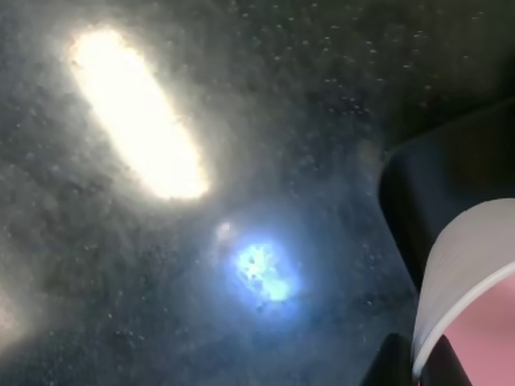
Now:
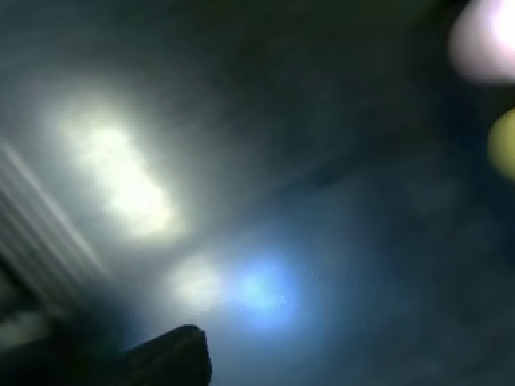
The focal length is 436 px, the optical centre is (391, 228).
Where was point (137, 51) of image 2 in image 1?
out of view
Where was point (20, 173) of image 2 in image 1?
out of view
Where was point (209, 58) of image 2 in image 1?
[6, 204]
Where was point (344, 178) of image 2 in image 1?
[228, 371]
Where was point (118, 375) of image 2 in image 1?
on the gripper
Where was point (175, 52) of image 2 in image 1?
out of view
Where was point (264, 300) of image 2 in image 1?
out of view
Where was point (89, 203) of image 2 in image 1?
out of view
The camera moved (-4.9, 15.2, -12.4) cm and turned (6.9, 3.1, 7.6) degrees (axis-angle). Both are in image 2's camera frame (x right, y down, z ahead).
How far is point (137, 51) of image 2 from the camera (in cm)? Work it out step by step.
Match in image 1: out of view, so can't triangulate
Depth ≈ 28.7 cm
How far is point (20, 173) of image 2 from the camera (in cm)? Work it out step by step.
Match in image 1: out of view, so can't triangulate
Depth ≈ 28.1 cm
